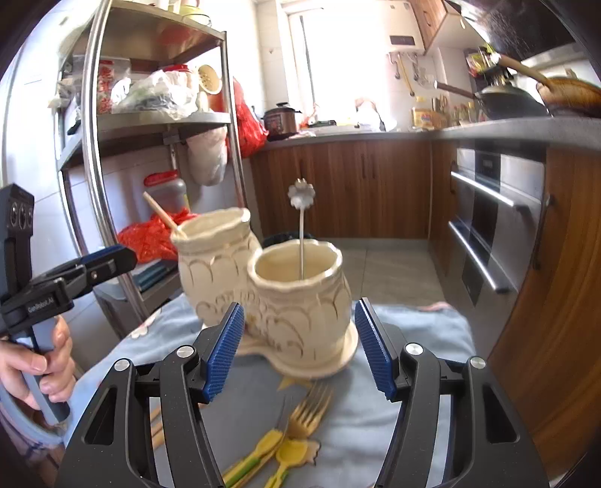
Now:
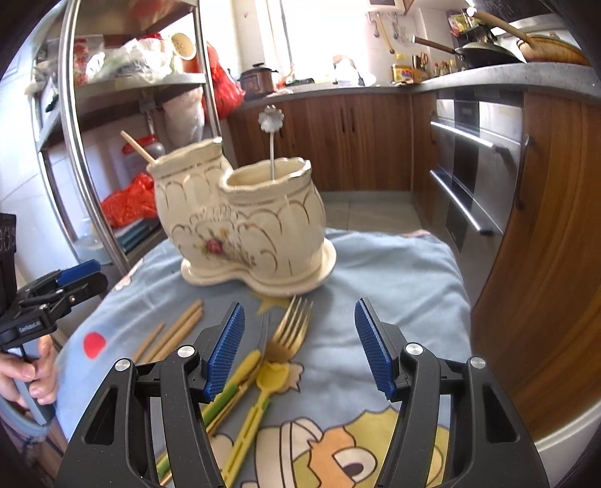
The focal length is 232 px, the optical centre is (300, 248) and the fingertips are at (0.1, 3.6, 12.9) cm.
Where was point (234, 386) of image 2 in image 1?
[255, 458]
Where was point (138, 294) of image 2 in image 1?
[156, 349]
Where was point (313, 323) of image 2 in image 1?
[332, 404]
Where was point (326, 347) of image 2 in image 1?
[343, 427]
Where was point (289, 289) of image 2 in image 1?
[311, 373]
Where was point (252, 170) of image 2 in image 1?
[281, 250]
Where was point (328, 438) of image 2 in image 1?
out of view
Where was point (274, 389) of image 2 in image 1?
[292, 463]
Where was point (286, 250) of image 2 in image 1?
[312, 342]
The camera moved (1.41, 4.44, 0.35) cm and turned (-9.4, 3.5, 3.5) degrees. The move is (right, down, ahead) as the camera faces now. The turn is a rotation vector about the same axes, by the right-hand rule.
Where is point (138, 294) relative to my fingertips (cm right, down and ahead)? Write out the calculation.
In image 1: (156, 349)
Lens distortion: too large to triangulate
Depth by eye ~ 24.0 cm
Right of the camera ~ -20.8 cm
Down from the camera ~ 5.9 cm
Offset = (right, down, depth) - fingertips = (-20.8, 5.9, 24.0) - (0.1, 3.6, 12.9) = (-20.9, 2.3, 11.1) cm
Between the fingers? no
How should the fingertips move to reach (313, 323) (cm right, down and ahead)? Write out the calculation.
In image 1: (332, 404)
Lens distortion: too large to triangulate
Depth by eye ~ 19.6 cm
Right of the camera ~ 1.1 cm
Down from the camera ~ 6.6 cm
Offset = (right, down, depth) - fingertips = (1.1, 6.6, 19.6) - (0.1, 3.6, 12.9) = (1.0, 3.0, 6.7) cm
Between the fingers? no
